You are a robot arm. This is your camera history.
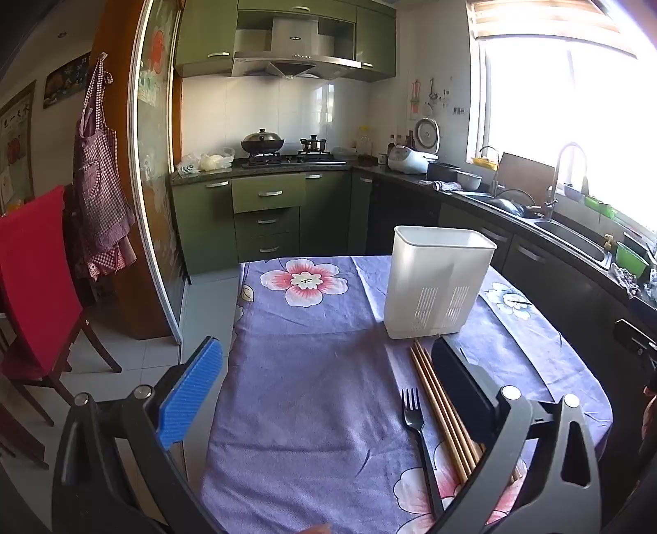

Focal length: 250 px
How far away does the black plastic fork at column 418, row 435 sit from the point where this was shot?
215 mm
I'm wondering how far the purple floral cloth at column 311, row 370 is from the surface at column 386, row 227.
1306 mm
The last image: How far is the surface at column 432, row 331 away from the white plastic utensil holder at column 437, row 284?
92 mm
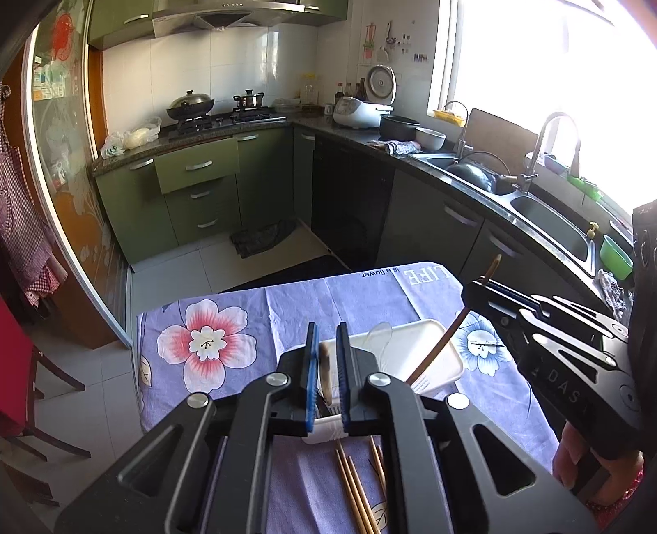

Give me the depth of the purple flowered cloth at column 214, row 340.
351 mm
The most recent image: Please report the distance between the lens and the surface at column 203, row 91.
1336 mm
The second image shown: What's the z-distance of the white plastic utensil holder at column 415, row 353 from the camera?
197 mm
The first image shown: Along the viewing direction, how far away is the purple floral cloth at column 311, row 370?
305 mm
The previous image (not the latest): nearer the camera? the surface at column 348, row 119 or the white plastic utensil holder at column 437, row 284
the white plastic utensil holder at column 437, row 284
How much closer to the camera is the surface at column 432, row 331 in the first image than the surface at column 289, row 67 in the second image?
1204 mm
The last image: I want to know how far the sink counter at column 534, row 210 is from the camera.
761 mm
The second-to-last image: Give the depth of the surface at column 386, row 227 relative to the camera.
1493 mm
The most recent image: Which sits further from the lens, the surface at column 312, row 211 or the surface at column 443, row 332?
the surface at column 312, row 211
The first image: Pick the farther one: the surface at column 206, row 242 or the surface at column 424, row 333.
the surface at column 206, row 242
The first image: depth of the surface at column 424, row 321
340 mm
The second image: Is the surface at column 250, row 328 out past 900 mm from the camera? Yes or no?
no
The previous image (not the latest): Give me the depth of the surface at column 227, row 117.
1665 mm
